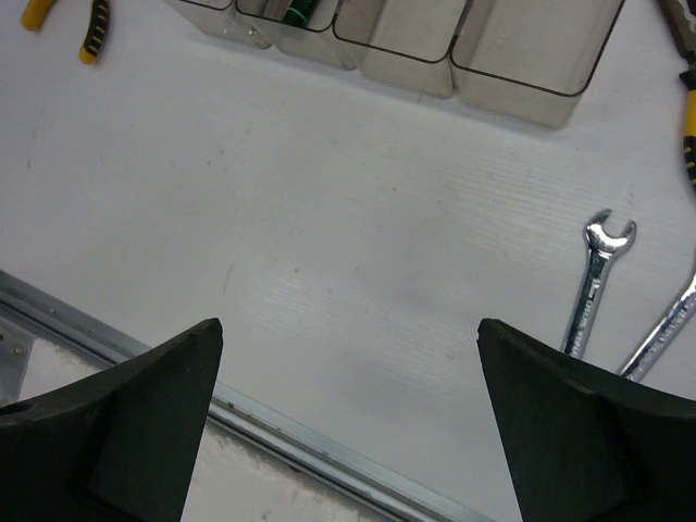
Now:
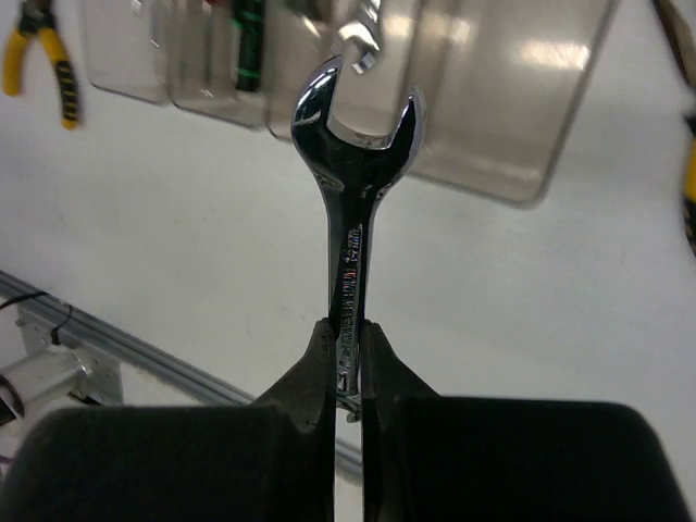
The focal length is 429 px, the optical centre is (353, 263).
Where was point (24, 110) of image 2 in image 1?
[34, 44]
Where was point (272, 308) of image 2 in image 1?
[260, 258]
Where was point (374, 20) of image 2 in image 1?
out of view
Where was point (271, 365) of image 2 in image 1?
[240, 331]
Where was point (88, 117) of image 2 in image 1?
[109, 55]
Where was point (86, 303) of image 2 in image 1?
[16, 261]
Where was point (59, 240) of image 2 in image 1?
[13, 184]
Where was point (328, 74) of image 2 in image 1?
moved
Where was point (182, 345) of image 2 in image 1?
[129, 310]
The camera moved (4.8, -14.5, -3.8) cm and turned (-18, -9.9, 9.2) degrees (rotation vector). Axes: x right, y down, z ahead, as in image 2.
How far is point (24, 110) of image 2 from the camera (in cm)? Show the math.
Match in image 1: (34, 44)
Lens distortion: small
With the camera's turn undone = (34, 44) rotated by (18, 9.9, -9.2) degrees = (43, -61)
Parallax in y = -61 − 110 = -171 px
Pixels from centre = -61 − 263 = -324 px
Depth = (focal length × move down − pixels from centre × move ahead) ÷ parallax = (429 × (-14.5) − (-324) × (-3.8)) ÷ (-171) = (-6220.5 − 1231.2) ÷ (-171) = -7451.7 ÷ (-171) = 43.6 cm
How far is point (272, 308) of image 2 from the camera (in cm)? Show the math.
Match in image 1: (260, 258)
Lens distortion: small
With the camera's turn undone = (260, 258) rotated by (18, 9.9, -9.2) degrees = (322, 130)
Parallax in y = 130 − 308 = -178 px
Pixels from centre = 130 − 263 = -133 px
Depth = (focal length × move down − pixels from centre × move ahead) ÷ parallax = (429 × (-14.5) − (-133) × (-3.8)) ÷ (-178) = (-6220.5 − 505.4) ÷ (-178) = -6725.9 ÷ (-178) = 37.8 cm
